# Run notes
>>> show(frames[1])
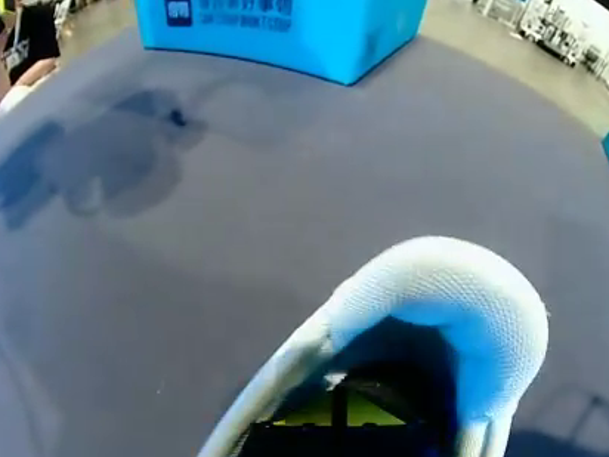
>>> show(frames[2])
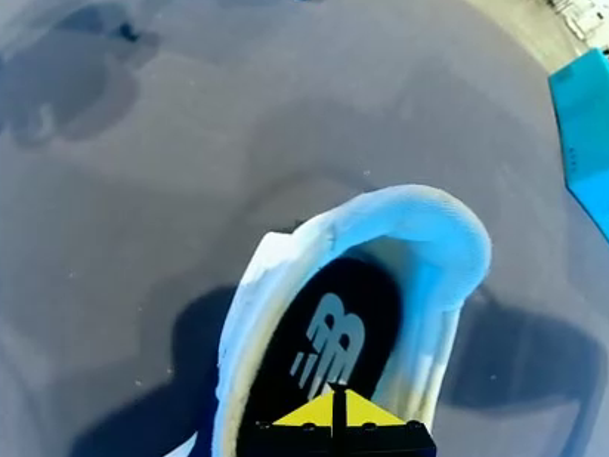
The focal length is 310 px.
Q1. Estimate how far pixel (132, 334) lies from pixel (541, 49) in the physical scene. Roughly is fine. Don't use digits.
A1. eighty-seven centimetres

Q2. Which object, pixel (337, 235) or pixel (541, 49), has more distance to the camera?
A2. pixel (541, 49)

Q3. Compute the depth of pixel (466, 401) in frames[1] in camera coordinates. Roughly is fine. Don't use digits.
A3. six centimetres

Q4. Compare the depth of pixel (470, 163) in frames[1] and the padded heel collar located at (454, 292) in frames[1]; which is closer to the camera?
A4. the padded heel collar located at (454, 292) in frames[1]

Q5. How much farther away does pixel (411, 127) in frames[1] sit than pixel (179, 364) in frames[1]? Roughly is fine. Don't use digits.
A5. thirteen centimetres

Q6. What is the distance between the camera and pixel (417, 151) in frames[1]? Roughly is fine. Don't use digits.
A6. twenty-six centimetres

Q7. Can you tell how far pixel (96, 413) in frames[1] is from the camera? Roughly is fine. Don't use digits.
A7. twelve centimetres

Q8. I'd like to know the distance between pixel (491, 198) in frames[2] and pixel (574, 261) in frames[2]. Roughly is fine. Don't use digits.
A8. eighteen centimetres

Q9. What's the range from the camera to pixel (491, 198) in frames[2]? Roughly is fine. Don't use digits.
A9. twenty-six centimetres

